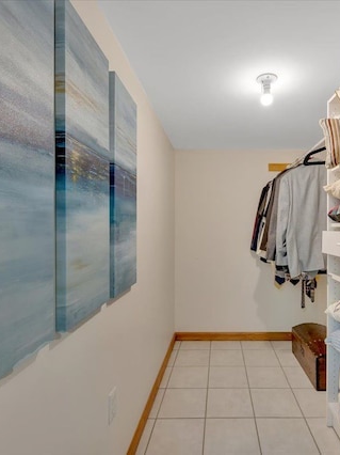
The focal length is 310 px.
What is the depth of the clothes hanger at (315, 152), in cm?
241.6
